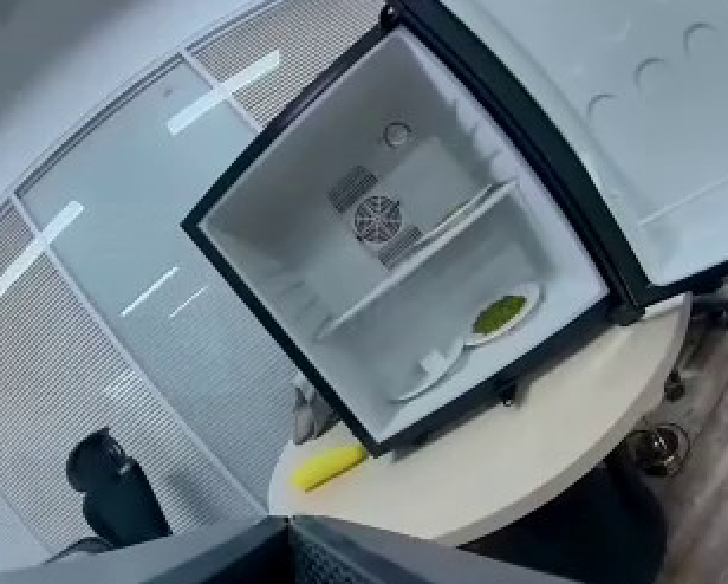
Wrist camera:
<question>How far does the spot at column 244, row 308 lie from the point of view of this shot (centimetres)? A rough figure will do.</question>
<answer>Roughly 146cm.</answer>
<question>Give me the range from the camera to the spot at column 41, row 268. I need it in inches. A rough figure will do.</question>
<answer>Roughly 50in.</answer>
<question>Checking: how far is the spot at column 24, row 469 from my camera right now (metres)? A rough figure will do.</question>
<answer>Roughly 1.13m.</answer>
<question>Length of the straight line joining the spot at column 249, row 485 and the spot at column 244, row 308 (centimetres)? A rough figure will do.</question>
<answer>Roughly 80cm.</answer>
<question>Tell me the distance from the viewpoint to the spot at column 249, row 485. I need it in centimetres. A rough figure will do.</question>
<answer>Roughly 138cm.</answer>
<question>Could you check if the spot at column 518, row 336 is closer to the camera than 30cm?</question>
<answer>No.</answer>
